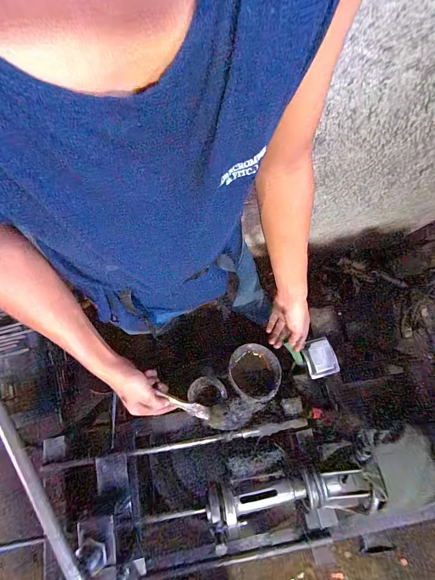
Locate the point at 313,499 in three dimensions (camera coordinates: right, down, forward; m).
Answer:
(0.165, 0.359, 0.492)

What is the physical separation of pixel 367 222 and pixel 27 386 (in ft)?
4.60

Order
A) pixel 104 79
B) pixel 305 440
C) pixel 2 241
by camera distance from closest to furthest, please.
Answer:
pixel 104 79
pixel 2 241
pixel 305 440

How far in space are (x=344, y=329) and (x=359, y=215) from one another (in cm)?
48.3

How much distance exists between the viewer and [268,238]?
491 mm

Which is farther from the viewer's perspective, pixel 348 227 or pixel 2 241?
pixel 348 227

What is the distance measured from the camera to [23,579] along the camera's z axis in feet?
3.50

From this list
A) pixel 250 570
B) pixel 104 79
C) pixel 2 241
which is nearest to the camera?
pixel 104 79

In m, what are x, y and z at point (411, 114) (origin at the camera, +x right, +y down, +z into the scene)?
(0.473, -0.427, 0.744)

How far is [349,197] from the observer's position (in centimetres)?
105.4

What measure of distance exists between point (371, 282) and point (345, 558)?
1.12m

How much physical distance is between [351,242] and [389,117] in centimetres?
67.9

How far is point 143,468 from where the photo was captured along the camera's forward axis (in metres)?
0.55

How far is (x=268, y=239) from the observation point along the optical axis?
49.2cm

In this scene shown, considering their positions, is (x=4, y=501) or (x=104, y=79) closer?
(x=104, y=79)

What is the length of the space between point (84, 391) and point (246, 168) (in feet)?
3.10

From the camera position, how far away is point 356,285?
1.35 meters

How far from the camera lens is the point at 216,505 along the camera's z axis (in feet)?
1.59

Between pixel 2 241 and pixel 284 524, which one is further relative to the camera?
pixel 284 524

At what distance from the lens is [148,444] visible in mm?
639

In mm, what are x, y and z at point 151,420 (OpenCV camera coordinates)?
(-153, 303, 671)

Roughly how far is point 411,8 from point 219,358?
73.4cm

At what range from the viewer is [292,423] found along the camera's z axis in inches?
23.45
